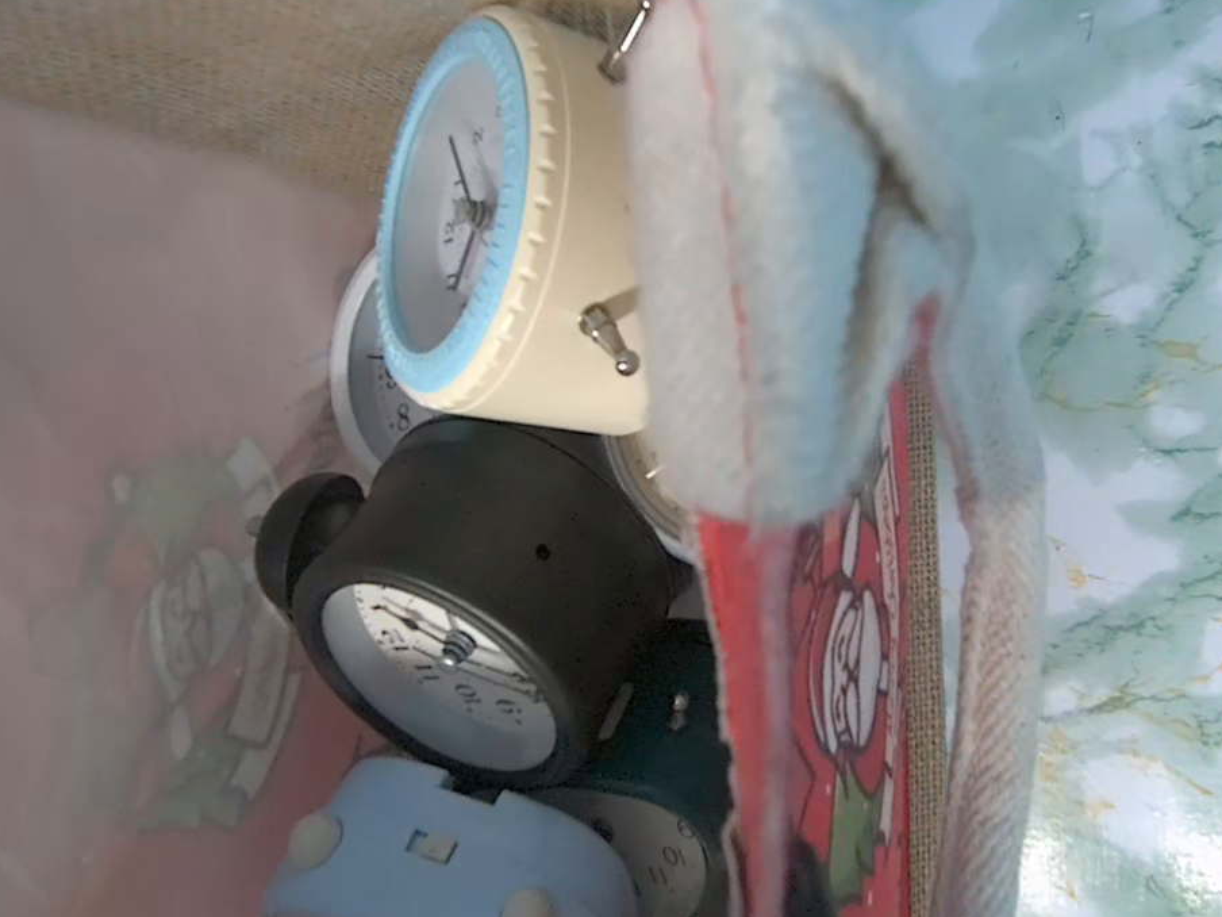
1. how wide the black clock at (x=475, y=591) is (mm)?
88 millimeters
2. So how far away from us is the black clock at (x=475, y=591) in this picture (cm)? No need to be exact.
21 centimeters
